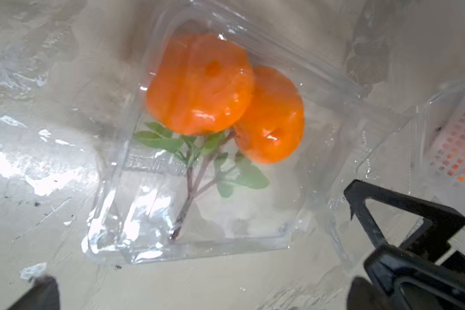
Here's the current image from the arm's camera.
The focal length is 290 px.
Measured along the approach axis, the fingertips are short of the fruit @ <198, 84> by 0.091 metres.
